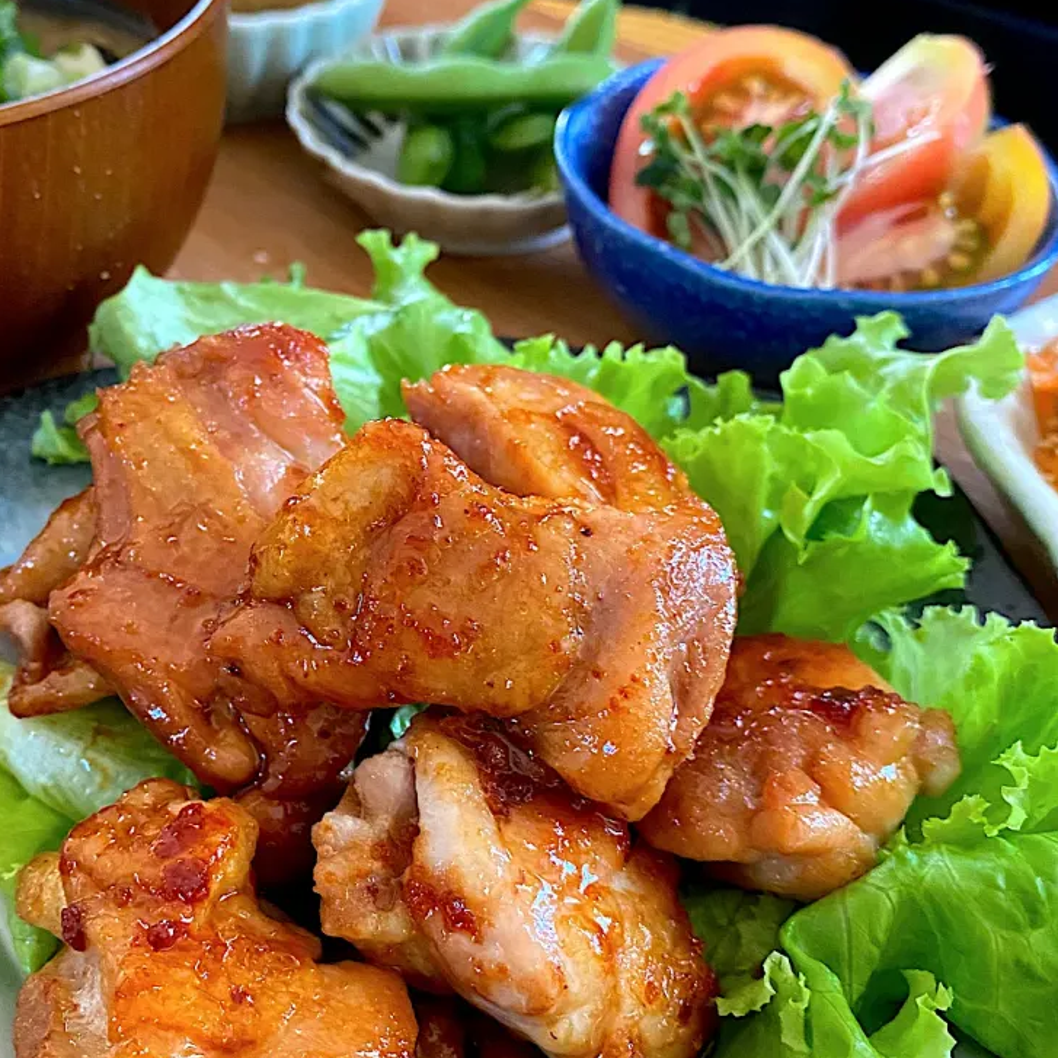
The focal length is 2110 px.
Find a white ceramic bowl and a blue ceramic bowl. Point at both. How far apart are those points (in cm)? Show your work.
White ceramic bowl: at (1020, 435), depth ≈ 41.4 cm
Blue ceramic bowl: at (735, 300), depth ≈ 43.1 cm
Offset in the image plane ≈ 6.0 cm
Depth offset = 43.1 - 41.4 = 1.7 cm
Distance = sqrt(offset in the image plane^2 + depth offset^2) = sqrt(6.0^2 + 1.7^2) = 6.2 cm
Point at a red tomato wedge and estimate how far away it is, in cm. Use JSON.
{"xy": [725, 98], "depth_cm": 48.7}
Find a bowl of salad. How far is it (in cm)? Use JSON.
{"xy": [808, 197], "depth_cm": 46.5}
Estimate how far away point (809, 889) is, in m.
0.323
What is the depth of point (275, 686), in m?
0.324
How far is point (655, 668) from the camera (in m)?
0.313
